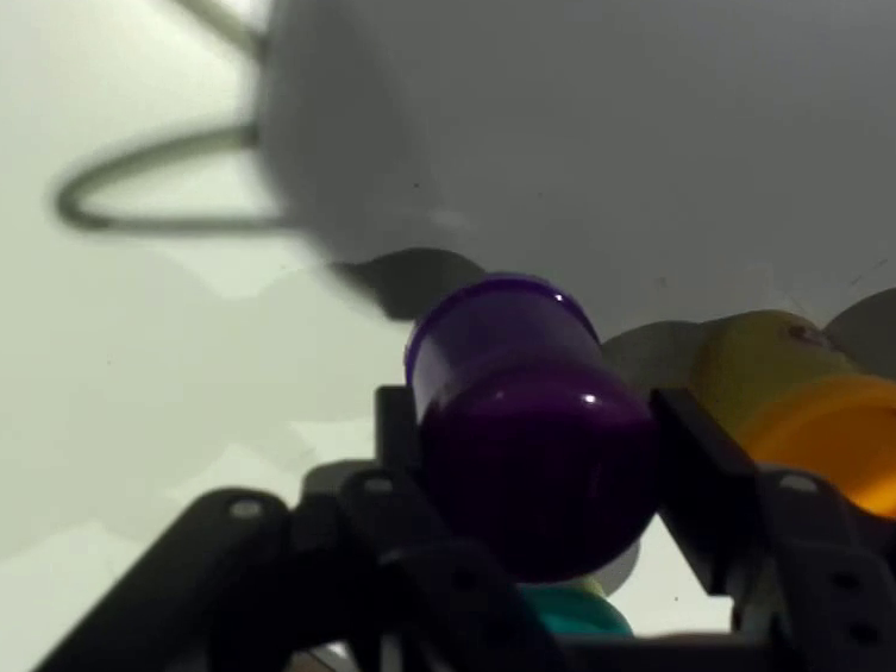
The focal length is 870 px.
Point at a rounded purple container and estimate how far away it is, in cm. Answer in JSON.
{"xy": [540, 433], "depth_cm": 15.1}
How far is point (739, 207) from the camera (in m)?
0.225
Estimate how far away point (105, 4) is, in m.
0.210
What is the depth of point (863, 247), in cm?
22.8
